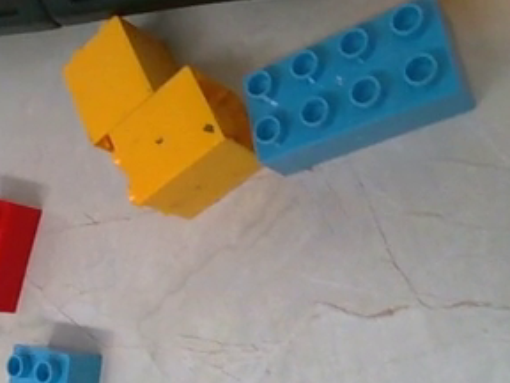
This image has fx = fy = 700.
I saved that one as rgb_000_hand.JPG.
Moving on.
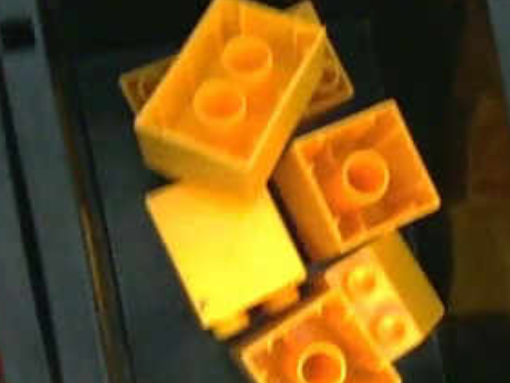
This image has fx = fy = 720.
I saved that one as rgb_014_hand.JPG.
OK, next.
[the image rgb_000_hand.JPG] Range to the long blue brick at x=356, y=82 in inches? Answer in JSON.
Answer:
{"result_in": 8.3}
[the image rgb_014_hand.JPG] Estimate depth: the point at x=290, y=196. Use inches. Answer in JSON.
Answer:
{"result_in": 8.2}
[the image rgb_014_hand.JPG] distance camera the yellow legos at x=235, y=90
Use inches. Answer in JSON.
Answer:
{"result_in": 7.4}
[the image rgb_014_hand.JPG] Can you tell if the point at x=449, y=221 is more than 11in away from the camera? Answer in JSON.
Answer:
{"result": false}
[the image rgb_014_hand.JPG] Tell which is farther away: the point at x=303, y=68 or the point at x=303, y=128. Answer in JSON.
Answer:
{"result": "point at x=303, y=128"}
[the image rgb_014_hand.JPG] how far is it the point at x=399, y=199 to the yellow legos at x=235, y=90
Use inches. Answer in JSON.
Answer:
{"result_in": 2.2}
